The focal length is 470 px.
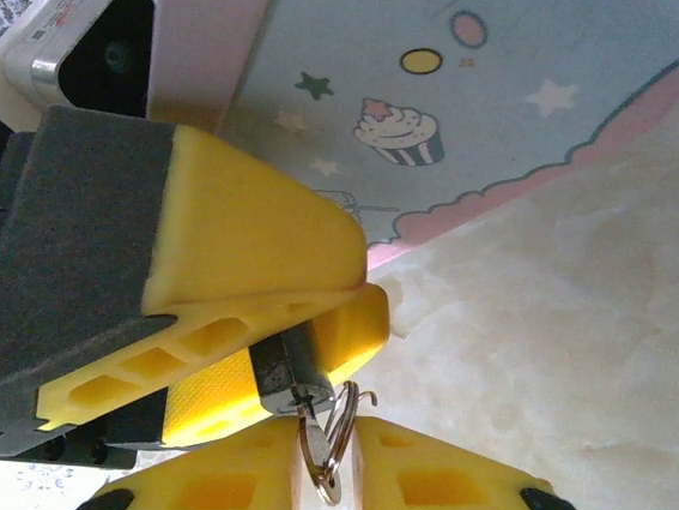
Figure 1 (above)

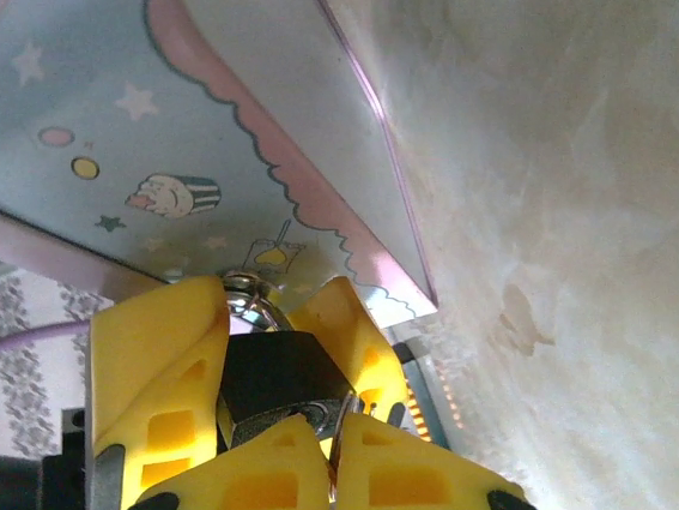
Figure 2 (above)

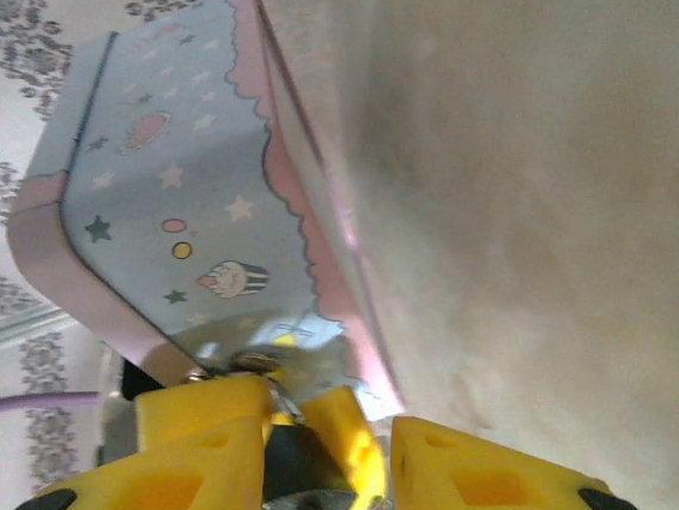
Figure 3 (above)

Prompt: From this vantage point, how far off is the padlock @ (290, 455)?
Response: The distance between the lens and the padlock @ (290, 455) is 5.0 inches.

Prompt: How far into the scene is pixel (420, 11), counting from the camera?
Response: The camera is separated from pixel (420, 11) by 5.1 inches.

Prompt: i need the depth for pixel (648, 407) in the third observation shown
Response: Pixel (648, 407) in the third observation shown lies at roughly 3.7 inches from the camera.

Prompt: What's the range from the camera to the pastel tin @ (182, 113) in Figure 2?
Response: Looking through the camera, the pastel tin @ (182, 113) in Figure 2 is about 3.2 inches away.

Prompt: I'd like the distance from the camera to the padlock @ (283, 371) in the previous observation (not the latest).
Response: Seen from the camera, the padlock @ (283, 371) in the previous observation (not the latest) lies at a depth of 4.0 inches.

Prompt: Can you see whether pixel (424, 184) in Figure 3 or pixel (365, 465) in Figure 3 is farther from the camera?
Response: Seen from the camera, of pixel (424, 184) in Figure 3 and pixel (365, 465) in Figure 3 the further one is pixel (424, 184) in Figure 3.

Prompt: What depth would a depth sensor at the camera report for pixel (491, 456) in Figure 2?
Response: In camera coordinates, pixel (491, 456) in Figure 2 has a depth of 13.7 inches.

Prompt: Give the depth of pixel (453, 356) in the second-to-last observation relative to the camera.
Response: Seen from the camera, pixel (453, 356) in the second-to-last observation lies at a depth of 13.6 inches.

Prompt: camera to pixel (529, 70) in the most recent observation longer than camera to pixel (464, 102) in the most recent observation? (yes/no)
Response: No.

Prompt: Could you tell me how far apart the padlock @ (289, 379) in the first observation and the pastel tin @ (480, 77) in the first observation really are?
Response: The padlock @ (289, 379) in the first observation and the pastel tin @ (480, 77) in the first observation sit about 2.5 inches from each other.

